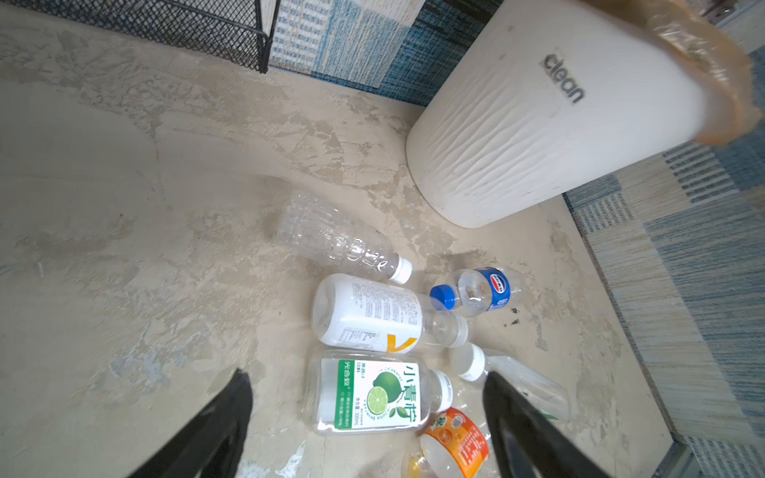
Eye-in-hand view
The gripper should point straight at the bin at 538,136. How far must it move in each in-plane direction? right by 18.6 cm, then up by 4.3 cm
How far does the camera sit from the bin at 538,136? 29.6 cm
